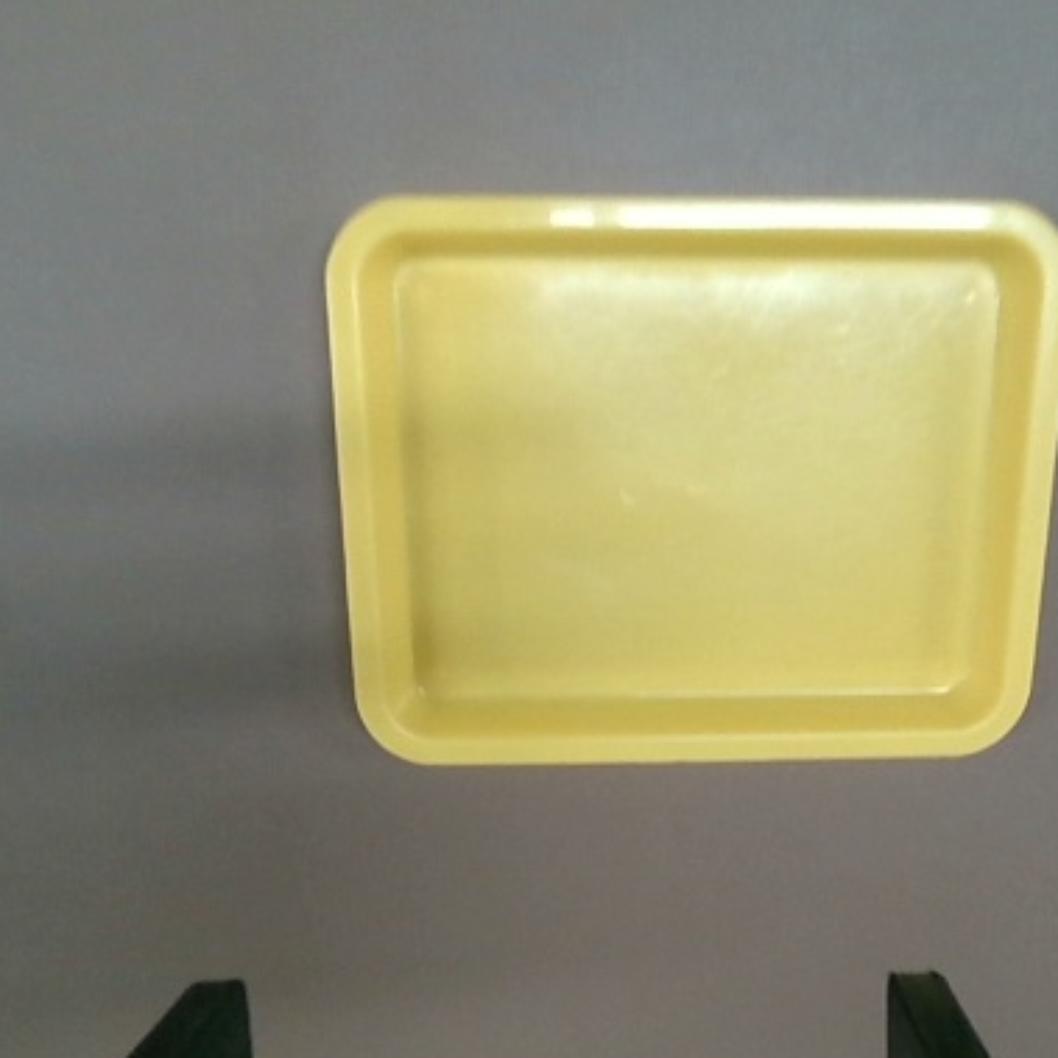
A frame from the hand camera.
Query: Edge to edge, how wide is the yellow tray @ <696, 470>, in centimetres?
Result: roughly 32.9 centimetres
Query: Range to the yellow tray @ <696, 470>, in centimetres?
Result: It's roughly 52.4 centimetres from the lens.
